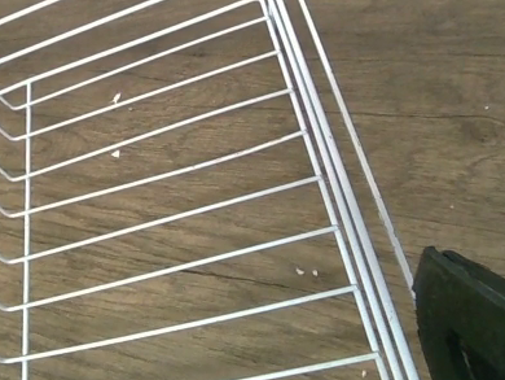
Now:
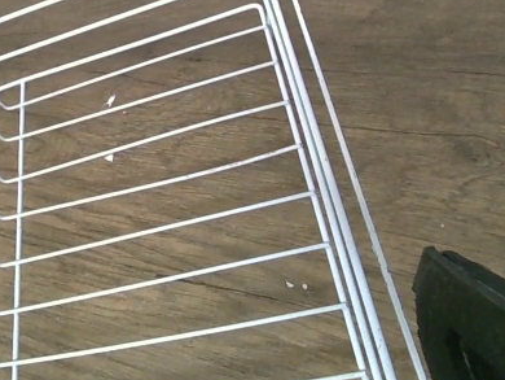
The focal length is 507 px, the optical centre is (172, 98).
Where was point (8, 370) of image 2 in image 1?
[18, 366]
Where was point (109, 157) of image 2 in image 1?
[115, 153]
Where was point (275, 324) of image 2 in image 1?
[285, 311]
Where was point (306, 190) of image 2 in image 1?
[312, 175]
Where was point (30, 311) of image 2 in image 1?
[40, 307]
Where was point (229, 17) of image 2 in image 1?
[231, 11]
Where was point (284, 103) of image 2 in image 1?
[288, 91]
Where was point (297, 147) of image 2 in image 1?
[302, 133]
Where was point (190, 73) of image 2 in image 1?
[195, 68]
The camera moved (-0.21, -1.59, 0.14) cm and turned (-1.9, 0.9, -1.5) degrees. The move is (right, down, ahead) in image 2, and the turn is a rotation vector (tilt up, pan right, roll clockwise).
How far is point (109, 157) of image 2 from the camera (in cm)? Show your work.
Match in image 1: (115, 153)
Lens distortion: small
With the camera's turn undone = (115, 153) rotated by (1.9, -0.9, 1.5) degrees = (106, 135)
Parallax in y = 135 - 157 = -22 px
Pixels from centre = 135 - 98 = 37 px
Depth = (focal length × move down - pixels from centre × move ahead) / parallax = (507 × (-1.59) - 37 × 0.14) / (-22) = (-806.13 - 5.18) / (-22) = -811.31 / (-22) = 36.9 cm
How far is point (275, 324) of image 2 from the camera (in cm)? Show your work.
Match in image 1: (285, 311)
Lens distortion: small
With the camera's turn undone = (285, 311) rotated by (1.9, -0.9, 1.5) degrees = (270, 294)
Parallax in y = 294 - 324 = -30 px
Pixels from centre = 294 - 98 = 196 px
Depth = (focal length × move down - pixels from centre × move ahead) / parallax = (507 × (-1.59) - 196 × 0.14) / (-30) = (-806.13 - 27.44) / (-30) = -833.57 / (-30) = 27.8 cm
